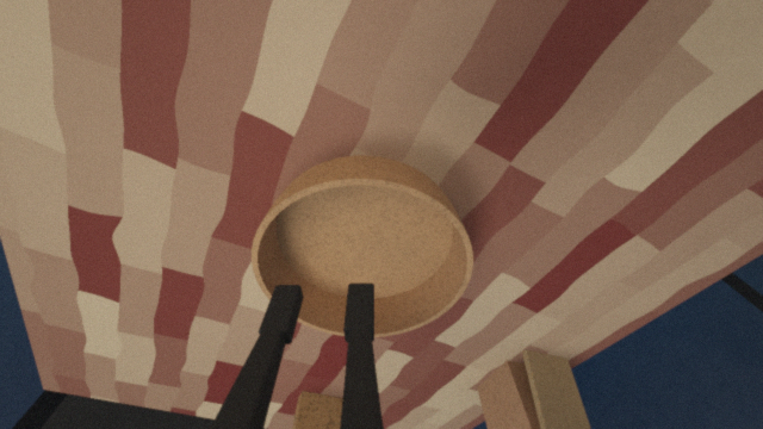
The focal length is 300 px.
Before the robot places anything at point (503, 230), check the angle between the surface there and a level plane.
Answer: 0 deg.
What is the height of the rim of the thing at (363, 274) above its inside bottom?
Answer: 3.4 cm.
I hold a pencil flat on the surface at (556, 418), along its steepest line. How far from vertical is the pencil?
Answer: 13 deg.
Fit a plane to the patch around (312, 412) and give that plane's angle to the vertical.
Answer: 0 deg.
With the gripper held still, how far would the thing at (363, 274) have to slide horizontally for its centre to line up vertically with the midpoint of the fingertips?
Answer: 6.3 cm.
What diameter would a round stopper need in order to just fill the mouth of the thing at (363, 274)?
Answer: 13.9 cm.
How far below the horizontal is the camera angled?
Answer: 55 deg.
